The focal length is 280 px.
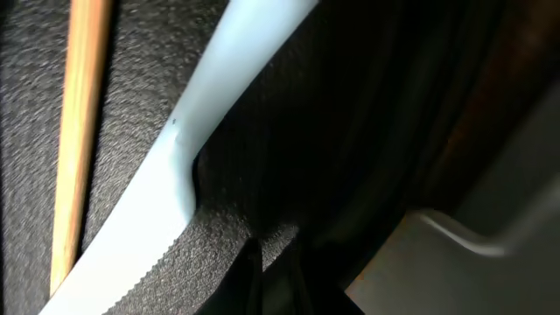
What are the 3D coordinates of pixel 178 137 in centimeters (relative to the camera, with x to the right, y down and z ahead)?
(-3.0, -0.6, 8.7)

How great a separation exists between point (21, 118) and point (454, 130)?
0.458ft

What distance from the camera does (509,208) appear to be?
0.287 feet

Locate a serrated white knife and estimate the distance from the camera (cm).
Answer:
[140, 245], 9.6 cm

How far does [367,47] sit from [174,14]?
5.7cm

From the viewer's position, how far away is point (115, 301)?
0.102 m

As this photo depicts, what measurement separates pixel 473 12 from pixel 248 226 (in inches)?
4.07

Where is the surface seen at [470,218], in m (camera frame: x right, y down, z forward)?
(0.070, 0.023, 0.102)

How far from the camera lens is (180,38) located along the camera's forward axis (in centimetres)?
8.0

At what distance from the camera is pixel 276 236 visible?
4.12 inches

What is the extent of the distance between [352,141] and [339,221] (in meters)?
0.032

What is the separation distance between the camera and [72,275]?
0.315 ft

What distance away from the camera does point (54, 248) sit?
0.092 meters

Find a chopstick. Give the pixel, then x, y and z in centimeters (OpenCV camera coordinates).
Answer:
(79, 131), at (-5.8, -0.7, 8.3)

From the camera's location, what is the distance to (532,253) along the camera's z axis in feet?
0.246

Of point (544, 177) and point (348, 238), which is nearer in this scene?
point (544, 177)

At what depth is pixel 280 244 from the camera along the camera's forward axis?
0.347ft

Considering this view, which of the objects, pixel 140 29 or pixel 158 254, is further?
pixel 158 254

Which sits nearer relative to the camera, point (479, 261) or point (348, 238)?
point (479, 261)
